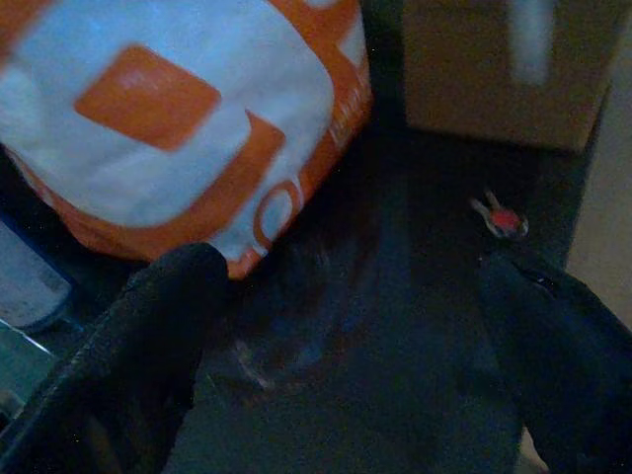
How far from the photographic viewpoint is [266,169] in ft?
0.927

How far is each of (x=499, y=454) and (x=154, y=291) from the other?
240 millimetres

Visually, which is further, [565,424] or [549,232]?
[549,232]

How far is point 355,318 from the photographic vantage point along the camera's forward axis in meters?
0.308

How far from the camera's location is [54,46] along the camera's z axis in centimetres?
19.8

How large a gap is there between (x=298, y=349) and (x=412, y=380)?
0.279ft

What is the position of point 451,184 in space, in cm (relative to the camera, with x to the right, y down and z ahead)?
(12.5, -4.9, 37.7)

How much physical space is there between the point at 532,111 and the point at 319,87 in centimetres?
21.9

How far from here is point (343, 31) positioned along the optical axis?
302 millimetres

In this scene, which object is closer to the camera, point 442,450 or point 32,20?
point 32,20

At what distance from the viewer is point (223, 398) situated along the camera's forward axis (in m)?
0.289

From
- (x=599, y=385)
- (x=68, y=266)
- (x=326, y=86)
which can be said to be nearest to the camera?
(x=599, y=385)

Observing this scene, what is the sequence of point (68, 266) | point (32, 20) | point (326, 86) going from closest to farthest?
point (32, 20)
point (326, 86)
point (68, 266)

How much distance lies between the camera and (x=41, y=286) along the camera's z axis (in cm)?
33.7

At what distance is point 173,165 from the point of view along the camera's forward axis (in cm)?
24.6

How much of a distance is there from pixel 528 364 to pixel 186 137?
8.53 inches

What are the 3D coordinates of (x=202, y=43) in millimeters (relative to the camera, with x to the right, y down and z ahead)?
(-63, -105, 219)

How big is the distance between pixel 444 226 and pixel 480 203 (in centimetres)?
4.2

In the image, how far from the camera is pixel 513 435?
237 millimetres

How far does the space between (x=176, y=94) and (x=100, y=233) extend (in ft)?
0.495

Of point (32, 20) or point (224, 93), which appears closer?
point (32, 20)

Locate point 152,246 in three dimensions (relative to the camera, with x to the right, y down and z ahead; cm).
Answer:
(-12.5, 0.8, 30.2)

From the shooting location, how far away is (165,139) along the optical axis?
235 mm
